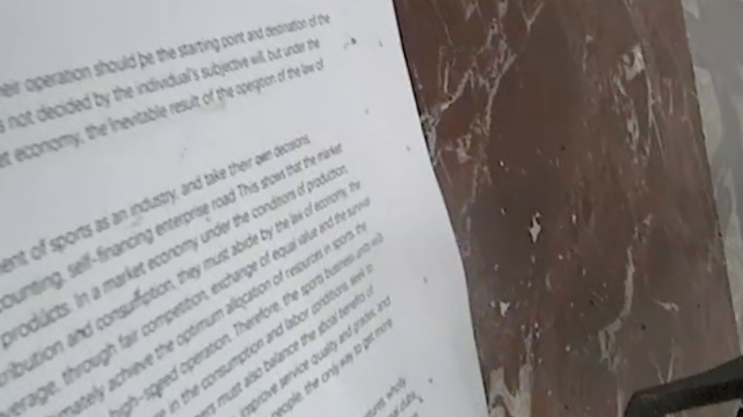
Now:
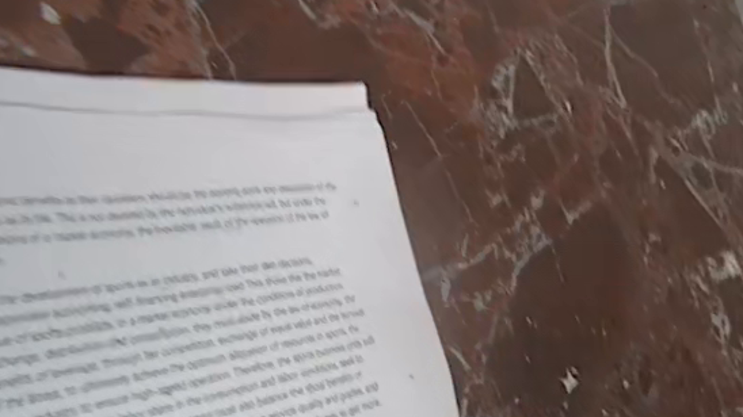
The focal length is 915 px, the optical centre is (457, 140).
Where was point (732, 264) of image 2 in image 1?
[639, 59]
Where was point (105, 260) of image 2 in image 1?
[43, 196]
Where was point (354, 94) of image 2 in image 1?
out of view
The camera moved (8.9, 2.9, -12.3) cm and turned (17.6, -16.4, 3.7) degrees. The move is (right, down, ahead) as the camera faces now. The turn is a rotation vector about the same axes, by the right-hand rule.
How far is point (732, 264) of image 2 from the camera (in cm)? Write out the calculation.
Match in image 1: (639, 59)
Lens distortion: small
With the camera's turn undone = (639, 59) rotated by (-17.6, 16.4, -3.7) degrees = (948, 329)
Shift in x = 948 − 732 = 216 px
Pixels from centre = 948 − 457 = 491 px
Depth = (focal length × move right − pixels from centre × move ahead) / shift = (915 × 8.9 − 491 × (-12.3)) / 216 = (8143.5 − (-6039.3)) / 216 = 14182.8 / 216 = 65.7 cm
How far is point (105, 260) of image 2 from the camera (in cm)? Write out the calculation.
Match in image 1: (43, 196)
Lens distortion: small
With the camera's turn undone = (43, 196) rotated by (-17.6, 16.4, -3.7) degrees = (327, 496)
Shift in y = 496 − 260 = 236 px
Pixels from centre = 496 − 140 = 356 px
Depth = (focal length × move down − pixels from centre × move ahead) / shift = (915 × 2.9 − 356 × (-12.3)) / 236 = (2653.5 − (-4378.8)) / 236 = 7032.3 / 236 = 29.8 cm
